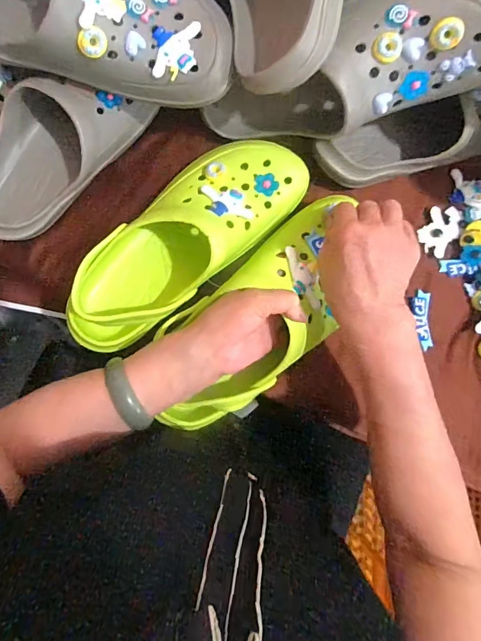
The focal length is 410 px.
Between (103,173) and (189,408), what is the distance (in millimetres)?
274

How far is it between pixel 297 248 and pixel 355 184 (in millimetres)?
108

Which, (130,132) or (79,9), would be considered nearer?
(79,9)

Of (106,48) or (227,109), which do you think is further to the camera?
(227,109)

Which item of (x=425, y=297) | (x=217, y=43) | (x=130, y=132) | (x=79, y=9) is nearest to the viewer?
(x=79, y=9)

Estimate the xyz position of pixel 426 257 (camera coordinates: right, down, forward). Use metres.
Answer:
(0.211, -0.077, 0.482)

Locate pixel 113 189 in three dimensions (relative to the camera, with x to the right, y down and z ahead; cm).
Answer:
(-15.0, -15.4, 44.5)

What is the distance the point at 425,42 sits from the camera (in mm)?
328

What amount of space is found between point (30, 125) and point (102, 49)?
0.15 m

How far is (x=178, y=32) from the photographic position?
1.024ft

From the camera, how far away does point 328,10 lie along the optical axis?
0.29m

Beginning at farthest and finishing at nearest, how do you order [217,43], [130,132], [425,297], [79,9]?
[425,297]
[130,132]
[217,43]
[79,9]

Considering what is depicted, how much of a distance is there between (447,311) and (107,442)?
388 mm

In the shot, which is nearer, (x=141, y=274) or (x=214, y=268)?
(x=214, y=268)

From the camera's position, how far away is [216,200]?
38.3cm

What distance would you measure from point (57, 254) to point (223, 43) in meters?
0.28

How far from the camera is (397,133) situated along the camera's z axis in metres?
0.46

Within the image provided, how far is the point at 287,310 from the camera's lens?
0.36 meters

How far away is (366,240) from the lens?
1.072 feet

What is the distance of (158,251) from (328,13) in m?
0.27

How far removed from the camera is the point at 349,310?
342mm

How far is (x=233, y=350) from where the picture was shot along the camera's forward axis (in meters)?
0.36

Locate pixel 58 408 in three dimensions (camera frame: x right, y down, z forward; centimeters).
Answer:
(-15.6, 7.2, 35.3)
